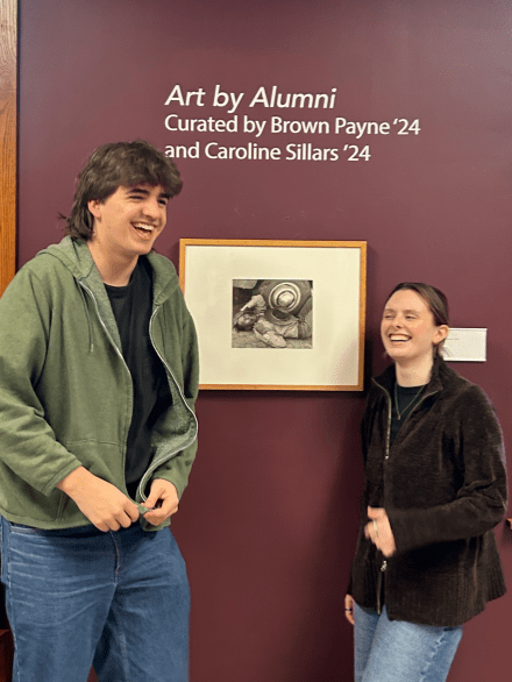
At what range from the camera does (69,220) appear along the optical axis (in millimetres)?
1664

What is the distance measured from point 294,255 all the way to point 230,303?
28cm

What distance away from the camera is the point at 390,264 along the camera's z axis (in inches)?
88.5

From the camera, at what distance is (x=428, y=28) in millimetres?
2222

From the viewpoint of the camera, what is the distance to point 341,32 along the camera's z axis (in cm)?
221

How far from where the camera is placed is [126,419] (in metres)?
1.61

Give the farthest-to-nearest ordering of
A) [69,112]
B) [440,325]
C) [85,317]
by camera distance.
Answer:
1. [69,112]
2. [440,325]
3. [85,317]

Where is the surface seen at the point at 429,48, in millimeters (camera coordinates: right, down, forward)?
(619, -1042, 2225)

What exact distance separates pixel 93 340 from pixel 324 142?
1.17 metres

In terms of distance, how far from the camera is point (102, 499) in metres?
1.46

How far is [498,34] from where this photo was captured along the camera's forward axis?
7.32ft

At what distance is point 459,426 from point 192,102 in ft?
4.68

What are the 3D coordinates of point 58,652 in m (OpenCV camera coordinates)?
(-0.48, 0.75, 1.52)

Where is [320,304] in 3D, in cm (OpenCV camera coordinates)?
(23, -13, 223)

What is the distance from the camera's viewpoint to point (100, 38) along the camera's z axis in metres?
2.20

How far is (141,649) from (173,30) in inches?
78.3

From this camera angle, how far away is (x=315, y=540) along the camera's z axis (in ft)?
7.43

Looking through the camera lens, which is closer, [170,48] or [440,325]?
[440,325]

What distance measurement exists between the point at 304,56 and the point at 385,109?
35 cm

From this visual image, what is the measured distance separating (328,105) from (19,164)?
112cm

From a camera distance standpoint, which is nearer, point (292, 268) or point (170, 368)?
point (170, 368)

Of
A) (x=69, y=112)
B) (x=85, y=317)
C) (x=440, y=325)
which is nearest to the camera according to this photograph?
(x=85, y=317)
